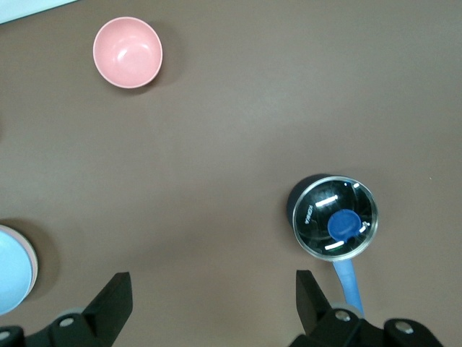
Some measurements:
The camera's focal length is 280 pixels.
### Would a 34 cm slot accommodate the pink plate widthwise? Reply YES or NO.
YES

